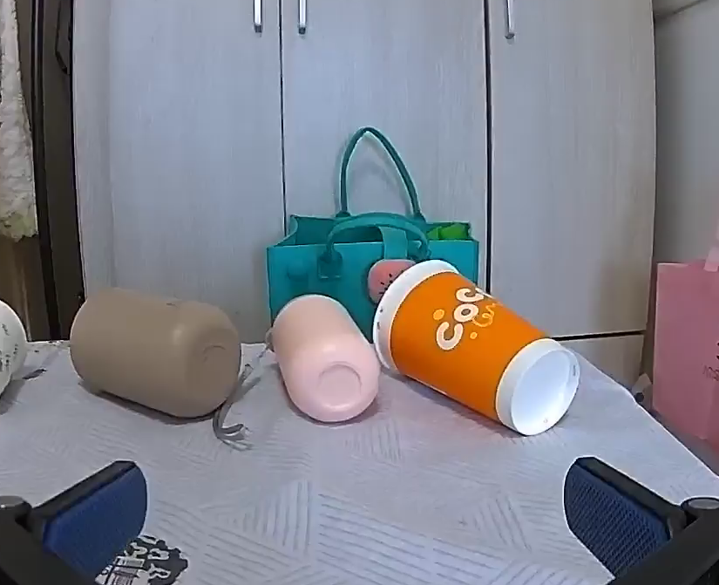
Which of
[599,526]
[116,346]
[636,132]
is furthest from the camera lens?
[636,132]

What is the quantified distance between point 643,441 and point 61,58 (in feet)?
4.249

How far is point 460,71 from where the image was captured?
1.045 m

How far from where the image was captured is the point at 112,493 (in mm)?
111

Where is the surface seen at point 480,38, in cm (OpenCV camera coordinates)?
(20.7, -43.5, 103.9)

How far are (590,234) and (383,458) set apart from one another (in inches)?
35.99

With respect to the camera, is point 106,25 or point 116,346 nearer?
point 116,346

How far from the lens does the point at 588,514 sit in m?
0.116

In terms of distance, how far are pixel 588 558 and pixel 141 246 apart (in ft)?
3.031

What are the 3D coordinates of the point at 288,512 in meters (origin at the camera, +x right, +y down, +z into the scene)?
(-0.033, 0.103, 0.293)

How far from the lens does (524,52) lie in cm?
105.4

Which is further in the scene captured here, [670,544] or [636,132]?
[636,132]

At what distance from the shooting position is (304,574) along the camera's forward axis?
9.66 inches

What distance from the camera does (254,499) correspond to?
0.998 ft

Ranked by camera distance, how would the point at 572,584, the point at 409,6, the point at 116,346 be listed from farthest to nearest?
the point at 409,6 → the point at 116,346 → the point at 572,584

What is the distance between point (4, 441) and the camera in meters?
0.350

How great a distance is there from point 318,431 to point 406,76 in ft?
2.604

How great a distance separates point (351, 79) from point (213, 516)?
2.844 feet

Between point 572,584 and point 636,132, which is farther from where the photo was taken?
point 636,132

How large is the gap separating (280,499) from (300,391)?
0.309ft

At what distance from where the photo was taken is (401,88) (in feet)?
3.405

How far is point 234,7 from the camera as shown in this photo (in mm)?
972

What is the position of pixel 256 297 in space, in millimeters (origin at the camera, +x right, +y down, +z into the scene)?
(-171, 8, 1072)
